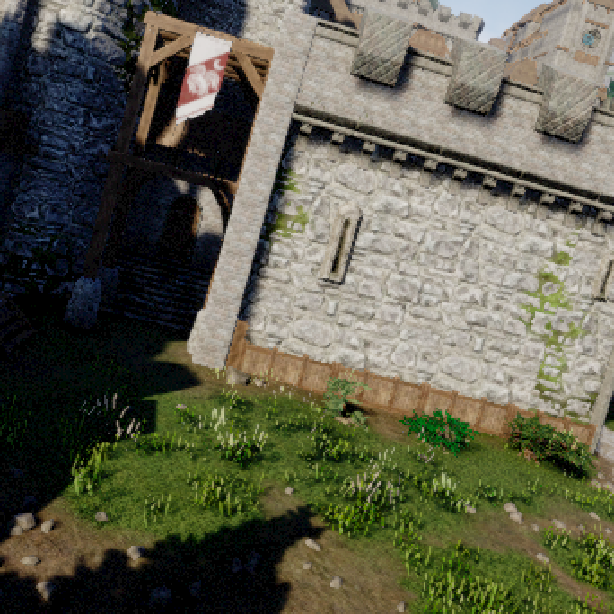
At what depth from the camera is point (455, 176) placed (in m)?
17.4

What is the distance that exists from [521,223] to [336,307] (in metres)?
6.54

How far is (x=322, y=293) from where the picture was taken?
1808 centimetres

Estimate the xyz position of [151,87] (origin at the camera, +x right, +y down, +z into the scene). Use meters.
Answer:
(-5.40, -7.69, 19.07)

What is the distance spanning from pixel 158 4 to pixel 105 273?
969cm

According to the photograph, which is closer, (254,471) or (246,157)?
(254,471)

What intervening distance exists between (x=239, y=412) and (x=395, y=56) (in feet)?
35.1

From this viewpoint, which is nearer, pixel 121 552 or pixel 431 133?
pixel 121 552

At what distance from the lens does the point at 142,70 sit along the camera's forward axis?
1648 centimetres

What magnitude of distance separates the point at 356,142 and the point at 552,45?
52966mm

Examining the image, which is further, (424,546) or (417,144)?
(417,144)

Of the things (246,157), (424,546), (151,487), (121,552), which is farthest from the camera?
(246,157)

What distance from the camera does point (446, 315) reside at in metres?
18.7

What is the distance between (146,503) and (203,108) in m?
11.4

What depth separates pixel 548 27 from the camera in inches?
2345

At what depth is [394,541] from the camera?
38.0 ft

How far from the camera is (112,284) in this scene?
2028 cm

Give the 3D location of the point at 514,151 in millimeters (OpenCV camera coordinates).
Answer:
(6411, -4844, 17224)

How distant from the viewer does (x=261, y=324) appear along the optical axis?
59.3ft

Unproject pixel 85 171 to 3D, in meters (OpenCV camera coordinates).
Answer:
(-7.59, -4.71, 19.20)

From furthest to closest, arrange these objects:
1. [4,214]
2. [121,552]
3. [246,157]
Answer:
[4,214]
[246,157]
[121,552]

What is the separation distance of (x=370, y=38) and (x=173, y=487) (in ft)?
41.1

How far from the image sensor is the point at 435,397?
750 inches
